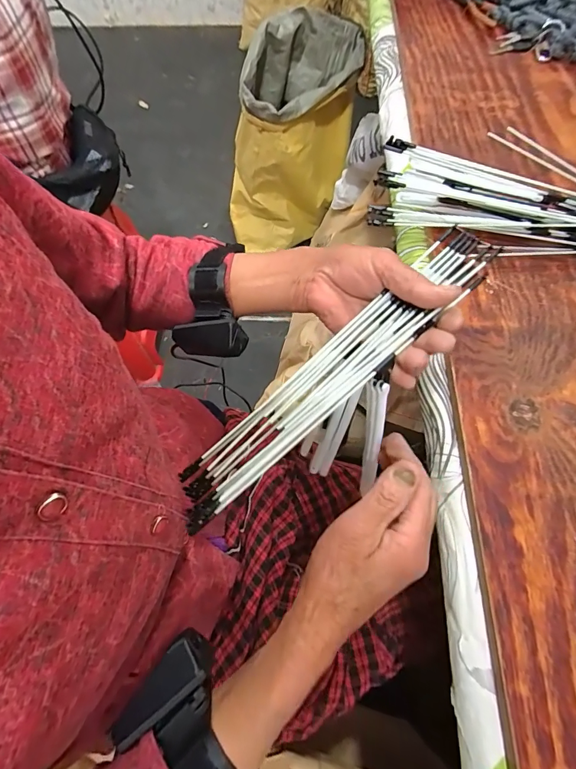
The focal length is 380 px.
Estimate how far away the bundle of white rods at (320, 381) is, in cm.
30.6
